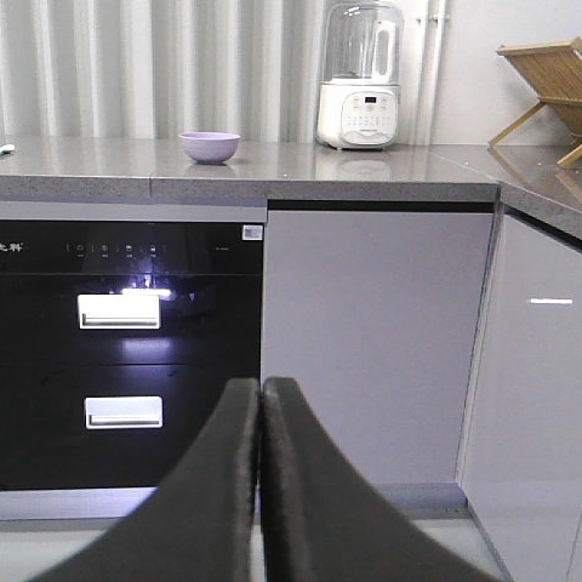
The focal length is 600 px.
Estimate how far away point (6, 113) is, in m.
1.719
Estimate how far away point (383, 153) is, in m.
1.588
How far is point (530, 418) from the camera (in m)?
1.093
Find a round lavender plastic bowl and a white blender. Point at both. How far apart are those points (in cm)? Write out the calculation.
Round lavender plastic bowl: pixel (210, 147), depth ~ 128.4 cm
White blender: pixel (358, 74), depth ~ 162.7 cm
Offset in the image plane ~ 45.4 cm
Depth offset = 162.7 - 128.4 = 34.3 cm
Total distance = sqrt(offset in the image plane**2 + depth offset**2) = sqrt(45.4**2 + 34.3**2) = 56.9 cm
